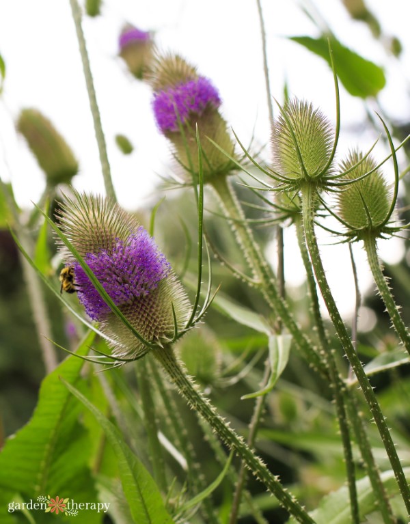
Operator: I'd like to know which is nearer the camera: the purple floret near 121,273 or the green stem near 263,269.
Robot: the purple floret
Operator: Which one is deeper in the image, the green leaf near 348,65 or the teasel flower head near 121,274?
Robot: the green leaf
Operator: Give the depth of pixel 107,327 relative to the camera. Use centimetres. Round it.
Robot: 36cm
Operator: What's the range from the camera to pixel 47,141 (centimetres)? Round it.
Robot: 62cm
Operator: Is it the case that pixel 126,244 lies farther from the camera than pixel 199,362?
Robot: no
